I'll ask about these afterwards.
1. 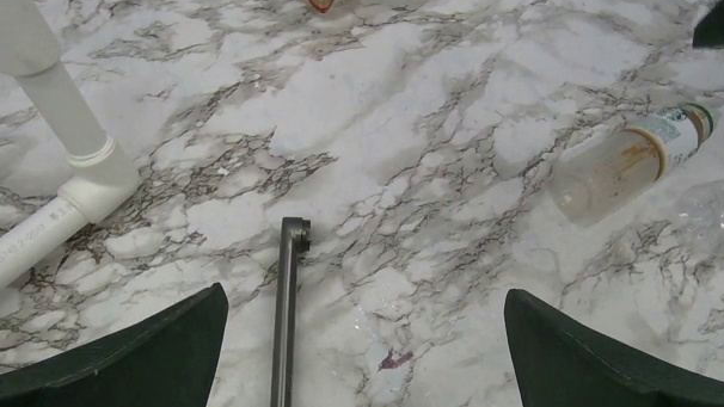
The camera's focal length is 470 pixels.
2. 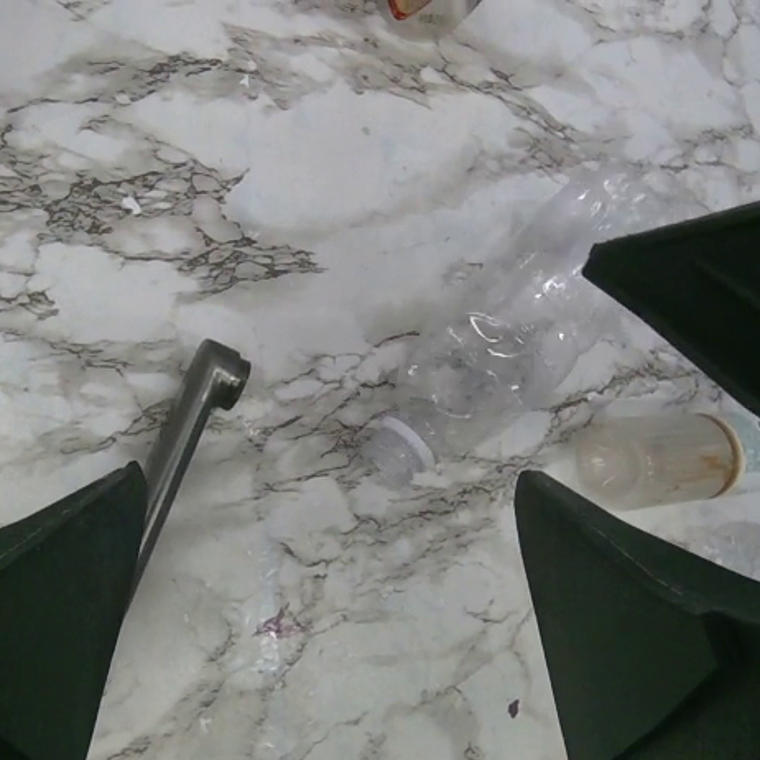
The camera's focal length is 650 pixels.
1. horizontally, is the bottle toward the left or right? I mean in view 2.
Right
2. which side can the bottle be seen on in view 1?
Right
